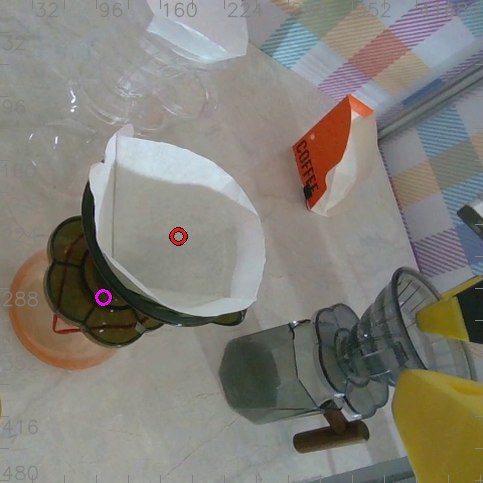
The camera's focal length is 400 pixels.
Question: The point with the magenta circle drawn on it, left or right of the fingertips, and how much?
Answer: left 5.8 cm

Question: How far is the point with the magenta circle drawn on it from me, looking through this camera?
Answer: 25.3 cm

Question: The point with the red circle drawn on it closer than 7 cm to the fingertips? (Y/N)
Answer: N

